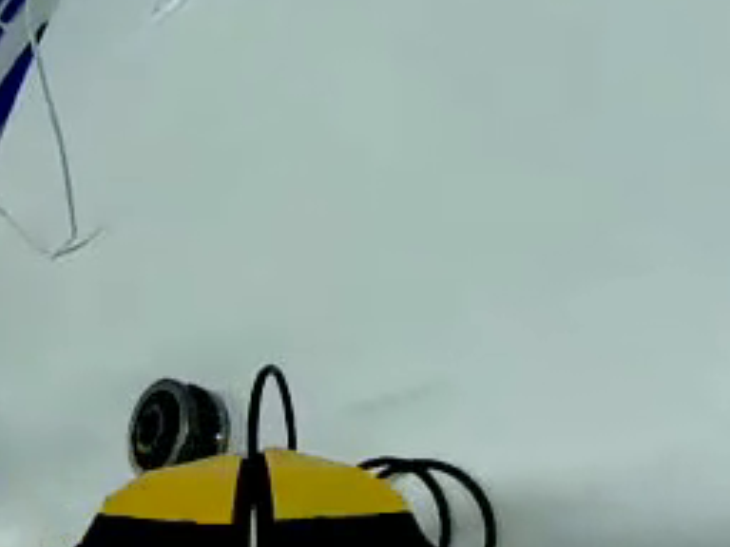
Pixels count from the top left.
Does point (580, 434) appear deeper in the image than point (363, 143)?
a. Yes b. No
b. No
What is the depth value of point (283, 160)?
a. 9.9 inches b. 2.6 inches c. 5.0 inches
a. 9.9 inches
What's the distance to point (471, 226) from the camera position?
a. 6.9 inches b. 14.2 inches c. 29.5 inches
a. 6.9 inches
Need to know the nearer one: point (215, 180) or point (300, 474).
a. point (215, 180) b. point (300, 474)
b. point (300, 474)
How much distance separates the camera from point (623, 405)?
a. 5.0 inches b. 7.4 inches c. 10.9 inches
a. 5.0 inches
